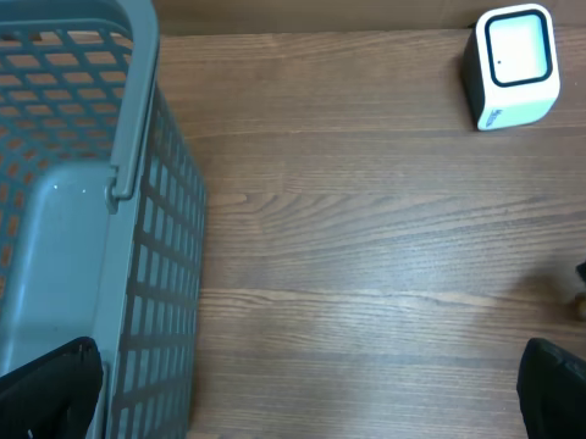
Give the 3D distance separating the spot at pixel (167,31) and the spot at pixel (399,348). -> Approx. 22 inches.
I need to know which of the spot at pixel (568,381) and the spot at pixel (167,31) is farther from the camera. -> The spot at pixel (167,31).
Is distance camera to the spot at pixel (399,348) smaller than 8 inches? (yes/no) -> No.
